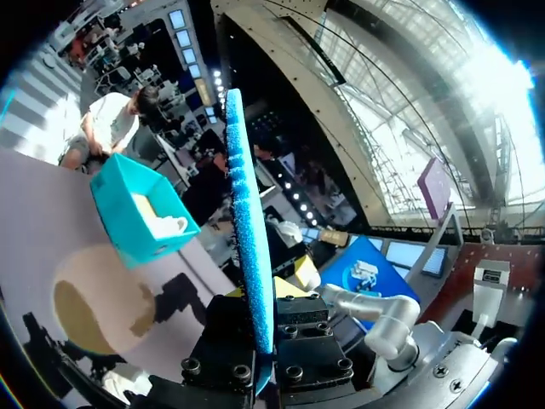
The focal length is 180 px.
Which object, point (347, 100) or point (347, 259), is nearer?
point (347, 259)

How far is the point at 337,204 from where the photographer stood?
20.653 feet

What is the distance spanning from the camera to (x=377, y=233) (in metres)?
5.267

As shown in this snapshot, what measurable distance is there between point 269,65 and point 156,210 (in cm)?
696.4

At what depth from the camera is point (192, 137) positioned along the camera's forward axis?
537.7 centimetres

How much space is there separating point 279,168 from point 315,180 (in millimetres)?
1324

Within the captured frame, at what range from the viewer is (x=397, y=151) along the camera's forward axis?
411.8 cm

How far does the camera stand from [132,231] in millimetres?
346

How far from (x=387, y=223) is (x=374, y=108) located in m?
3.895

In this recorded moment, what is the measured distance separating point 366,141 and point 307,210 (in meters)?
3.202

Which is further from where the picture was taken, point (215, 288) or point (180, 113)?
point (180, 113)

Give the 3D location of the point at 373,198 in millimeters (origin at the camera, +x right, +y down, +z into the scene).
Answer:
(3544, -332, 5506)

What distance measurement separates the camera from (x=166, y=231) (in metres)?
0.511

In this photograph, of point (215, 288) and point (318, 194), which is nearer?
point (215, 288)

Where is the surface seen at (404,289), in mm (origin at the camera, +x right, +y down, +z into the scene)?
(1307, 790, 1276)

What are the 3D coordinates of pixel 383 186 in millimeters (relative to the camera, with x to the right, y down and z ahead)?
(3790, -752, 5174)

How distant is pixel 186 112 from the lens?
492.7cm

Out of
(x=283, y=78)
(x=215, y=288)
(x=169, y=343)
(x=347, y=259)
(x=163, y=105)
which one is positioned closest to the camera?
(x=169, y=343)

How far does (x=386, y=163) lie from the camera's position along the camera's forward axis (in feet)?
15.368

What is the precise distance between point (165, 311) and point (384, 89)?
18.362ft

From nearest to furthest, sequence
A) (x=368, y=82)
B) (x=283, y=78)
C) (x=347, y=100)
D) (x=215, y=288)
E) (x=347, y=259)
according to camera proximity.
(x=215, y=288) → (x=347, y=259) → (x=368, y=82) → (x=347, y=100) → (x=283, y=78)

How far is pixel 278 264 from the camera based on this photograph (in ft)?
0.969

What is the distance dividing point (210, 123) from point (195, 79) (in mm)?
1840
